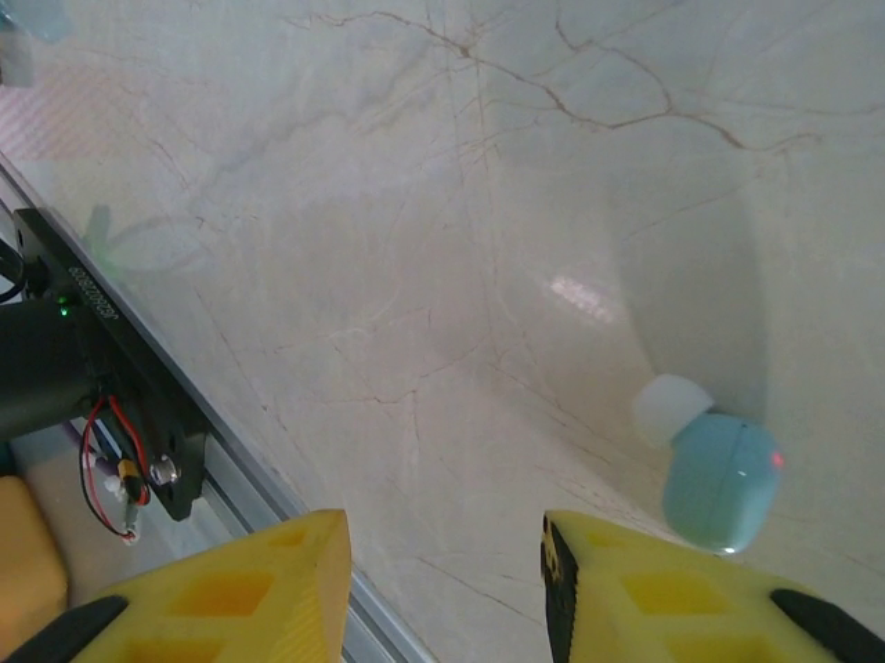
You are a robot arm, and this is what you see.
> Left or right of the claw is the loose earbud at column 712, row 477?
From what I can see, right.
